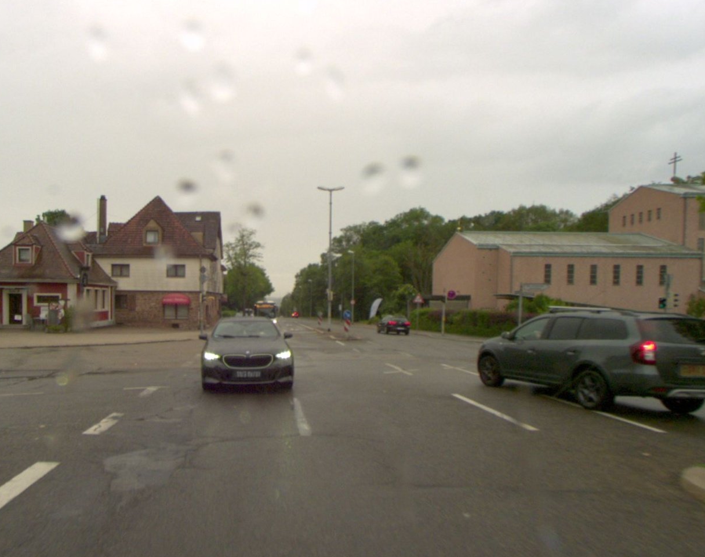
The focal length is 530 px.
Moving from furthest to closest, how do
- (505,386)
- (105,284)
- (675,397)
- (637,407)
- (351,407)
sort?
(105,284) > (505,386) > (637,407) > (351,407) > (675,397)

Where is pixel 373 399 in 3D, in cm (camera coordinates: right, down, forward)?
(28, 222, 981)

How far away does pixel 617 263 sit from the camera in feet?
219

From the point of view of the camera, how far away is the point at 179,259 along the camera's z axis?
4158cm

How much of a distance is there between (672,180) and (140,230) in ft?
220

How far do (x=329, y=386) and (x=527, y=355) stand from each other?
12.5 feet

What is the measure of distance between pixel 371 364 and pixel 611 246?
5906 cm

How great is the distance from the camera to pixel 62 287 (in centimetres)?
3103

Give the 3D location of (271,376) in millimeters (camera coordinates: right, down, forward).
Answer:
(-1769, 2046, 10808)

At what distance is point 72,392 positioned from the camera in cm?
1008

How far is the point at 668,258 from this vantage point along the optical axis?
6771 cm

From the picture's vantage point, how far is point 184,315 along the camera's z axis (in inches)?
1655

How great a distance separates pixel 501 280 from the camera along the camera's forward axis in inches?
2627

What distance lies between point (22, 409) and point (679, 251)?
236 feet

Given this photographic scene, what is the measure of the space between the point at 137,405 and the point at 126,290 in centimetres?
3530

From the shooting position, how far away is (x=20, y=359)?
54.9 feet

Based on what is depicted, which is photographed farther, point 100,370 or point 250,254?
point 250,254

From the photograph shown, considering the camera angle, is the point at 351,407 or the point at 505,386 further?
the point at 505,386

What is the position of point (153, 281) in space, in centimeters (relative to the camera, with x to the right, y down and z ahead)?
(-1657, 17, 4117)

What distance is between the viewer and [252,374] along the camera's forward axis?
36.1 feet

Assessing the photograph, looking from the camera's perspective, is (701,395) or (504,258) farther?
(504,258)

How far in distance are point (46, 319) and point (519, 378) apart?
1102 inches

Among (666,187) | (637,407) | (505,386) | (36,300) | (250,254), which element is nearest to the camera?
(637,407)
